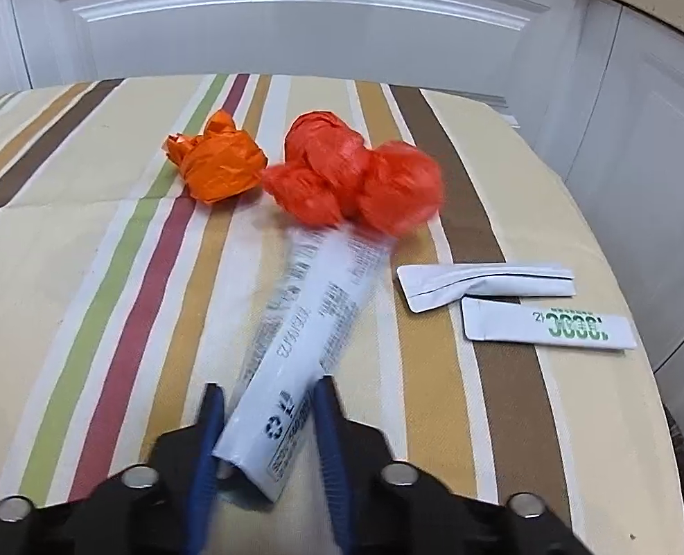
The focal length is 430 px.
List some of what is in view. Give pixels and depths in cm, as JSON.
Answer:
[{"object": "white tube", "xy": [305, 342], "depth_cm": 13.4}, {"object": "orange wad", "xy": [220, 165], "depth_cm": 19.1}, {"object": "red bag", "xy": [355, 178], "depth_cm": 17.4}]

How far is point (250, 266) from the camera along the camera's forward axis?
183mm

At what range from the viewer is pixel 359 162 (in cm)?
17.7

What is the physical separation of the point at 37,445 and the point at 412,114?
0.328m

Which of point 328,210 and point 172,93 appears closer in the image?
point 328,210

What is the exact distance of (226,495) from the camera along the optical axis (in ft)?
0.374

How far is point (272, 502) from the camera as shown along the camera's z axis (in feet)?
0.376

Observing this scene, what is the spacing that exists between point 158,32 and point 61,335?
43.1cm

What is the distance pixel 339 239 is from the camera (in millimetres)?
171

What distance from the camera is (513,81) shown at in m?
0.572

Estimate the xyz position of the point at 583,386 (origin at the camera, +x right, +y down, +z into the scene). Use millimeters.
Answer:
(106, 44, 158)

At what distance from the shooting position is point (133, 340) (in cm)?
14.8

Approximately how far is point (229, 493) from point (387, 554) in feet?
0.217

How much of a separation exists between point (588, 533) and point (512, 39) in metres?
0.614

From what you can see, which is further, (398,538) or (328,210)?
(328,210)

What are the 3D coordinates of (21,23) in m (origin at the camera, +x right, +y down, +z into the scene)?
(-0.373, -0.326, 0.341)

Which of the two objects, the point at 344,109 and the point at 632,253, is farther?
the point at 632,253

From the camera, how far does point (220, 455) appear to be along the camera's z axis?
0.100m
